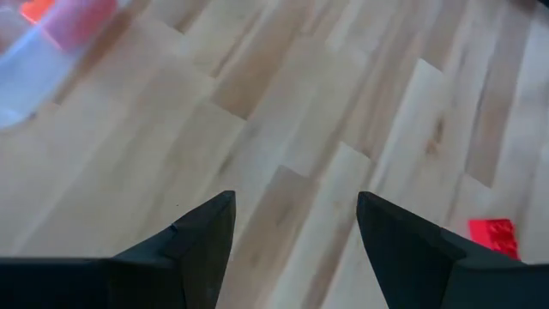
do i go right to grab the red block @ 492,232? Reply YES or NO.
YES

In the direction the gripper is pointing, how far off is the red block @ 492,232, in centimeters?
About 14.4 cm

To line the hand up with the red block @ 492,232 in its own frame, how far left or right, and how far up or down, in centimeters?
21.2 cm to the right; 11.3 cm down

